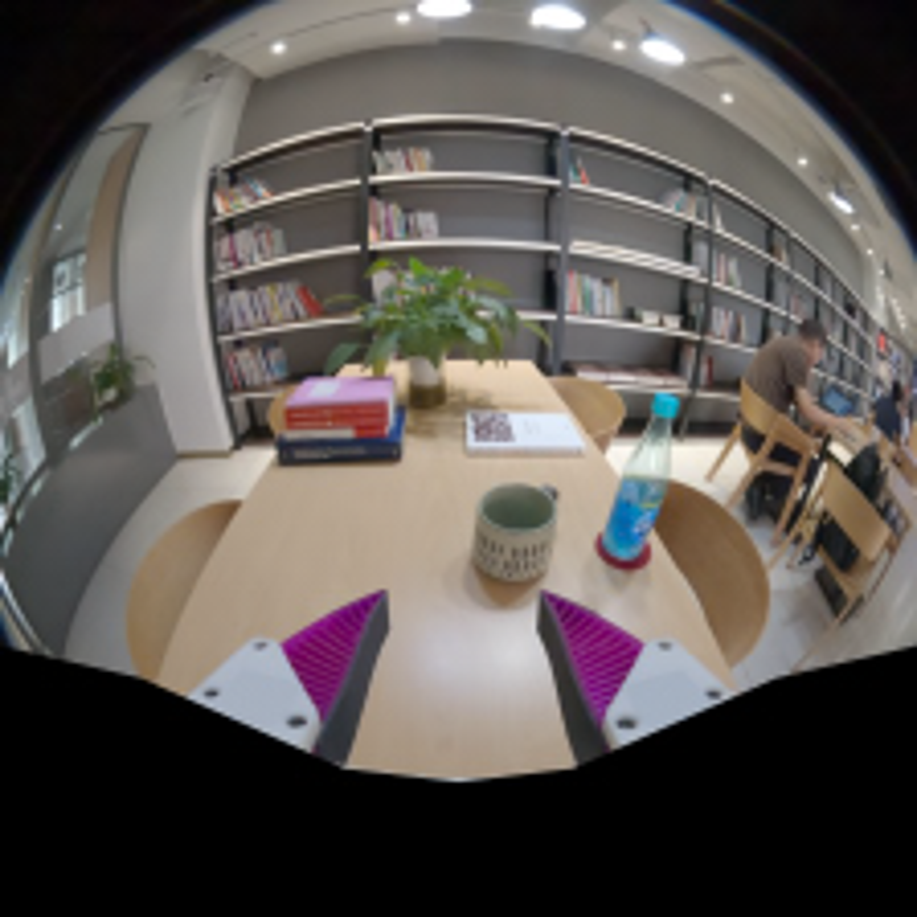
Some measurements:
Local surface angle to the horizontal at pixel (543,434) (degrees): 0°
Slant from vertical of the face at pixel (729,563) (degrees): 27°
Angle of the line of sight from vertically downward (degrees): 59°
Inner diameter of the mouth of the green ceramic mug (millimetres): 89mm
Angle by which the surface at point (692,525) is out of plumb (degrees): 18°
